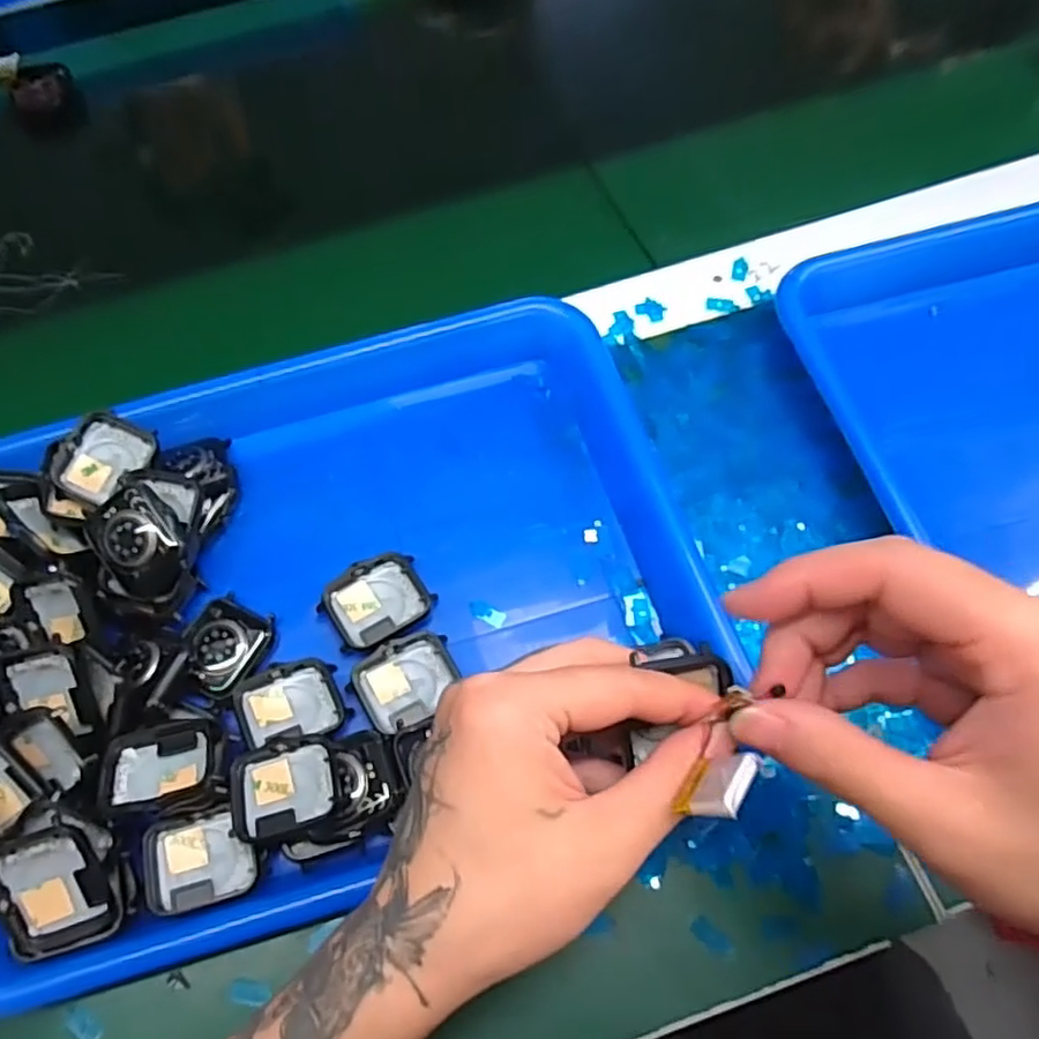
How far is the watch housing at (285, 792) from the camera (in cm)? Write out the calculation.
Opposite edges: (232, 792), (338, 792)
Real size ≈ 4.2 cm
Size in the image = 338 - 232 = 106 px
Focal length ≈ 740 px
Distance from the camera = focal length * real size / size in the image = 740 * 4.2 / 106 = 29.3 cm
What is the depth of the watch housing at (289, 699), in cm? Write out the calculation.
Opposite edges: (236, 715), (341, 695)
Real size ≈ 4.7 cm
Size in the image = sqrt((341 - 236)^2 + (715 - 695)^2) = 107 px
Distance from the camera = focal length * real size / size in the image = 740 * 4.7 / 107 = 32.5 cm
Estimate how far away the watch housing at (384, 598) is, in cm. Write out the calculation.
Opposite edges: (333, 626), (418, 574)
Real size ≈ 4.5 cm
Size in the image = sqrt((418 - 333)^2 + (626 - 574)^2) = 100 px
Distance from the camera = focal length * real size / size in the image = 740 * 4.5 / 100 = 33.3 cm
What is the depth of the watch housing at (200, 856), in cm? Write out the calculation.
Opposite edges: (143, 880), (257, 855)
Real size ≈ 4.6 cm
Size in the image = sqrt((257 - 143)^2 + (880 - 855)^2) = 117 px
Distance from the camera = focal length * real size / size in the image = 740 * 4.6 / 117 = 29.1 cm
